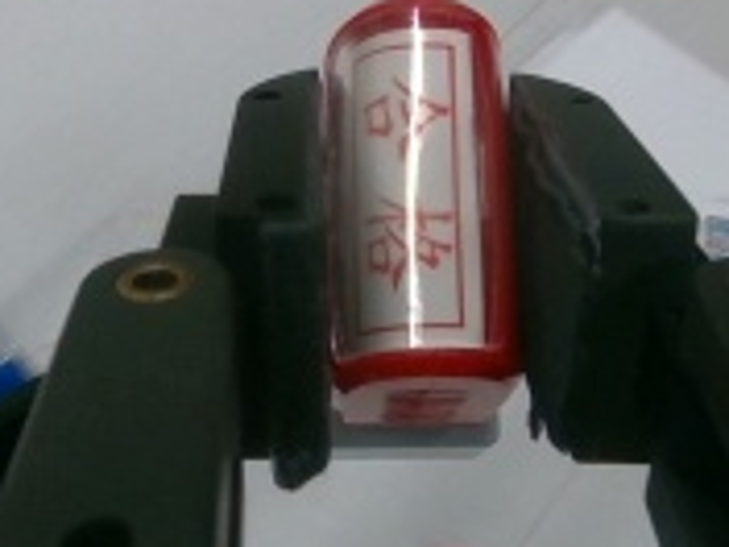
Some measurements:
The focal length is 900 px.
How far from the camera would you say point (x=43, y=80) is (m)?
roughly 0.262m
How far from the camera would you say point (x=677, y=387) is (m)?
roughly 0.083m
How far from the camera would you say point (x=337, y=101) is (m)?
roughly 0.111m
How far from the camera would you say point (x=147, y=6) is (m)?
roughly 0.278m
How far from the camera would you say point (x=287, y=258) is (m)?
roughly 0.084m
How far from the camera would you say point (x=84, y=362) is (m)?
roughly 0.069m
